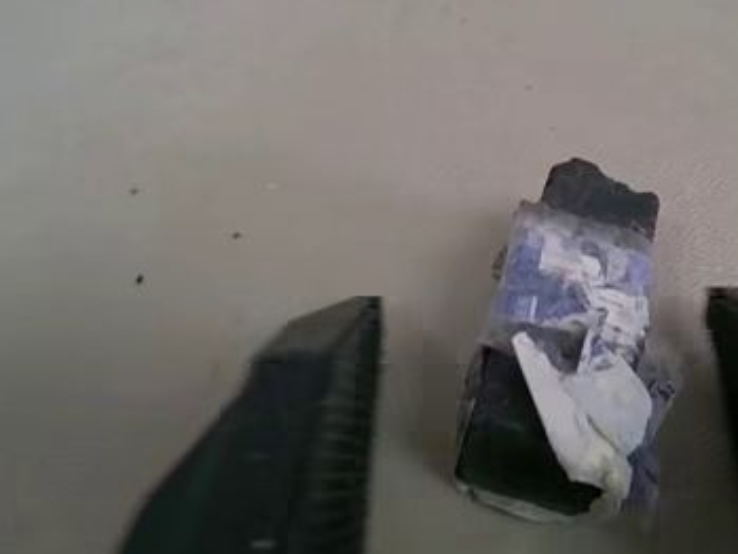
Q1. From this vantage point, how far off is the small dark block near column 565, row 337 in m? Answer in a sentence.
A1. Its depth is about 0.088 meters.

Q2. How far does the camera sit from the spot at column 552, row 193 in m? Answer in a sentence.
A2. The depth is 0.102 meters.

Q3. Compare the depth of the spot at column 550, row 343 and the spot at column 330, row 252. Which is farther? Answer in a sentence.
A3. The spot at column 330, row 252 is farther.

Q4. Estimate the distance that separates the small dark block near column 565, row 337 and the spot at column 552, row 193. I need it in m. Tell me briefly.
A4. Around 0.023 meters.

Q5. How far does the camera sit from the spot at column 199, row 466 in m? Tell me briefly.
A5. Around 0.070 meters.

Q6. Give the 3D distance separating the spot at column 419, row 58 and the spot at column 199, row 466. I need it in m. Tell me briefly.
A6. roughly 0.096 meters

